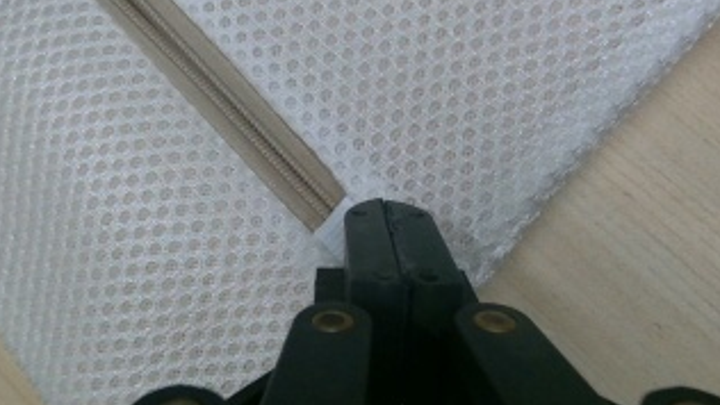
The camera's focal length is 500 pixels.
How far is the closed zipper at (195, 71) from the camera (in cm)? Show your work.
Real size ≈ 1.4 cm
Edge pixels: (179, 87), (219, 50)
Size in pixels = √((219 − 179)² + (87 − 50)²) = 54 px
Depth = focal length × real size / size in pixels = 500 × 1.4 / 54 = 13.0 cm
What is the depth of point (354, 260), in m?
0.078
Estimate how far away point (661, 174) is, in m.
0.105
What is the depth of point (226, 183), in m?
0.119
